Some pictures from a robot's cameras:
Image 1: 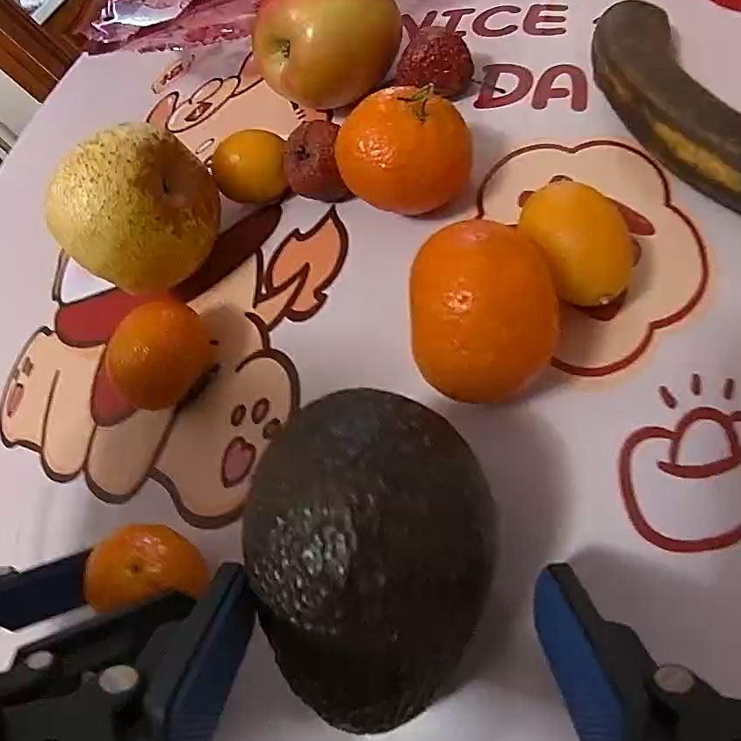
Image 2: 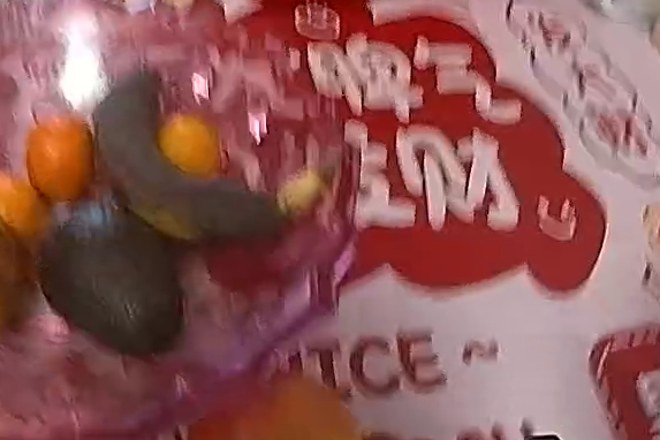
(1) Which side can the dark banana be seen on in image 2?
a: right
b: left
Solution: b
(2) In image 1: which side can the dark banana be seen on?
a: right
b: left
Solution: a
